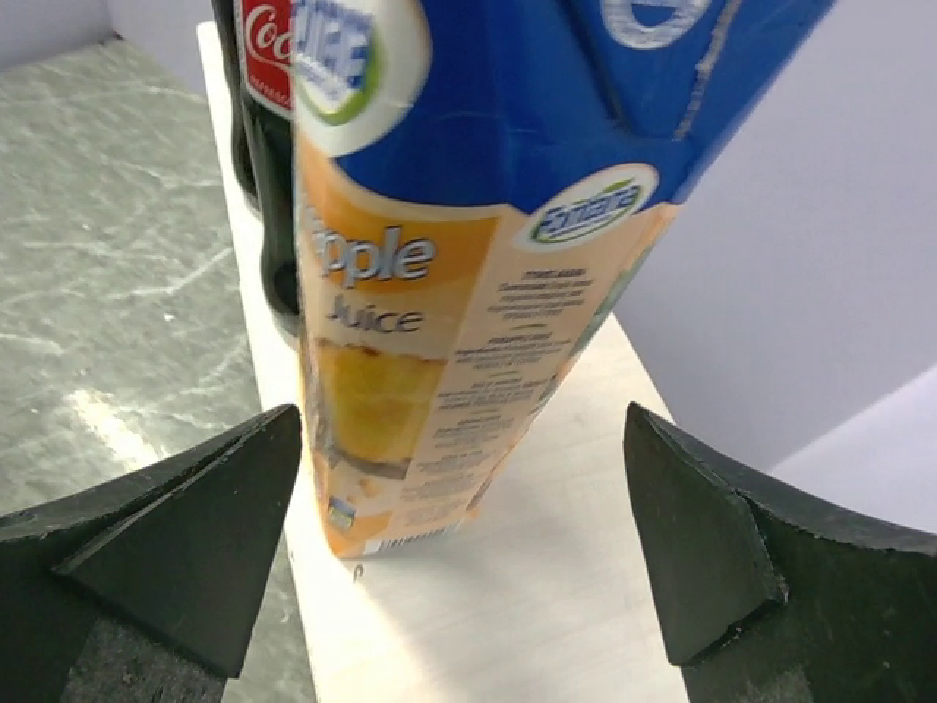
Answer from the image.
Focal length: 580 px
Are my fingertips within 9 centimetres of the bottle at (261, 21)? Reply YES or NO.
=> NO.
